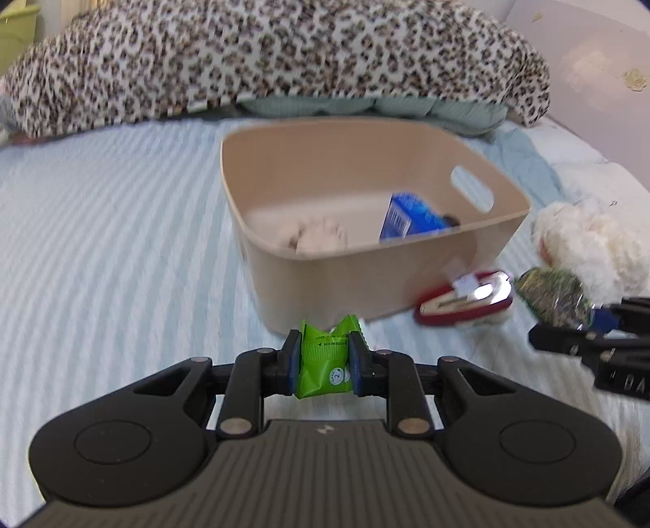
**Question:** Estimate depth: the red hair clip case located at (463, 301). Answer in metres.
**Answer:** 0.268

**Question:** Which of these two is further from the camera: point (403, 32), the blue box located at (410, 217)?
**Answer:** point (403, 32)

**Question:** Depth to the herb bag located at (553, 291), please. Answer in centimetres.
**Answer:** 15.8

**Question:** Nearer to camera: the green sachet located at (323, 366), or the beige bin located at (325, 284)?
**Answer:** green sachet

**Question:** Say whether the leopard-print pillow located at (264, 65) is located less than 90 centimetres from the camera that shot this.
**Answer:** Yes

